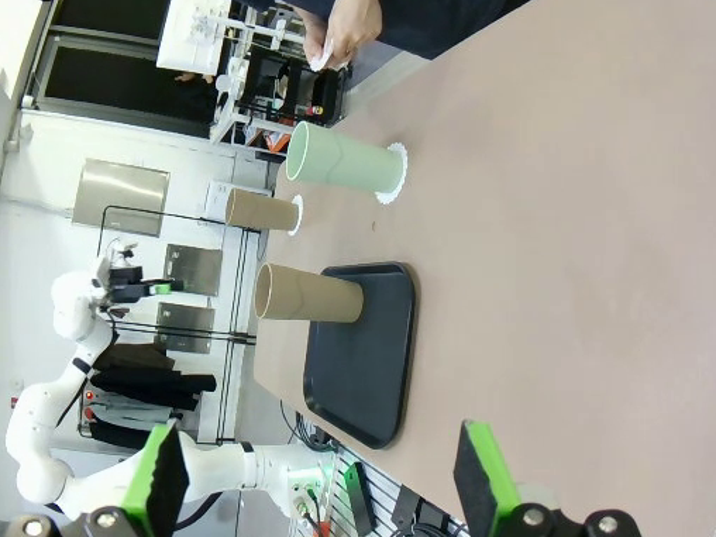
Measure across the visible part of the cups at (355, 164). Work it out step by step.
Real span: about 18.4 cm
Endpoints: (287, 147), (406, 177)
Span in pixels = sqrt((406 - 287)^2 + (177 - 147)^2) = 123 px
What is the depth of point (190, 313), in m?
4.59
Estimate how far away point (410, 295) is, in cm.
65.6
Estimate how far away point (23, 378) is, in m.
4.14
